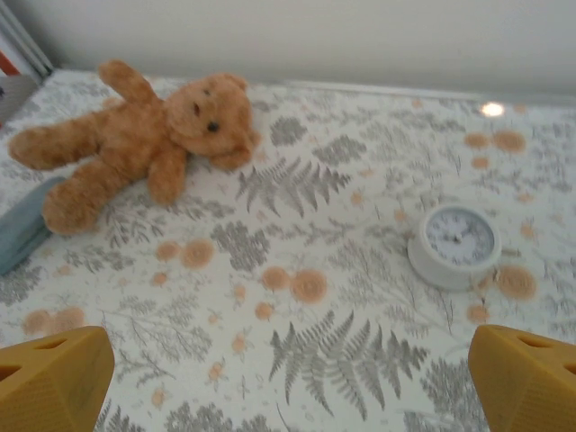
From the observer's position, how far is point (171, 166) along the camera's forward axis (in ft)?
1.583

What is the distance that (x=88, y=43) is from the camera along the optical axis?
73.6 cm

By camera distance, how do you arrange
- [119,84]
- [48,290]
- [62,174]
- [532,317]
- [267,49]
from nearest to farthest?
[532,317] → [48,290] → [119,84] → [62,174] → [267,49]

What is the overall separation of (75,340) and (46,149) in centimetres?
47.6

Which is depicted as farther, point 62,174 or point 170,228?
point 62,174

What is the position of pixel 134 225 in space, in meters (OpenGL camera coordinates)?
(-0.211, -0.014, -0.484)

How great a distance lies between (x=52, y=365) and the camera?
0.072m

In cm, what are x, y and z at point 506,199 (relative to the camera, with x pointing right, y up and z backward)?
(26.1, 1.9, -42.3)

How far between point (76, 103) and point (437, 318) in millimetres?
703

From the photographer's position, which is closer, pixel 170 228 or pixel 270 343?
pixel 270 343

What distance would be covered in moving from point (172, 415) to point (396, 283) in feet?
0.873

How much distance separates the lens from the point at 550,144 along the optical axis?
1.497 ft

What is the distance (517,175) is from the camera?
438 mm

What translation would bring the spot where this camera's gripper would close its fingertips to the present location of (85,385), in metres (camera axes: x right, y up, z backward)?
(-0.049, -0.006, 0.010)

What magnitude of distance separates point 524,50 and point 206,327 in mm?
564

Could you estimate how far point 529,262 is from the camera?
37.8 cm

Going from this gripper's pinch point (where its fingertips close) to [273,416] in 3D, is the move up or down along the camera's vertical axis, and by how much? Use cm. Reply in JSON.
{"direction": "down", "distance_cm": 15.7}

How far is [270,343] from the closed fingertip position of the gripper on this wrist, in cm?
29.7

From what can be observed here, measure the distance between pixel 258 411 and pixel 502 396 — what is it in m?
0.306

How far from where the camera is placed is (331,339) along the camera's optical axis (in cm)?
36.5

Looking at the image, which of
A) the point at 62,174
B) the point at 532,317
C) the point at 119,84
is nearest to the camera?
the point at 532,317

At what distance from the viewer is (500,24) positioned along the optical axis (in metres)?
0.479

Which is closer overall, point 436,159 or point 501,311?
point 501,311

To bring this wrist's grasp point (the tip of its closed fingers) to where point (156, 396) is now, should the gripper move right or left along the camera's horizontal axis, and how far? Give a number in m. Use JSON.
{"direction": "left", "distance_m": 0.136}

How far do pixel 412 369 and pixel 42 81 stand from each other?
36.01 inches

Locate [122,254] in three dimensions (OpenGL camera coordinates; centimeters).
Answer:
(-21.7, -5.1, -46.1)

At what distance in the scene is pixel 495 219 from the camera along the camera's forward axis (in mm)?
411
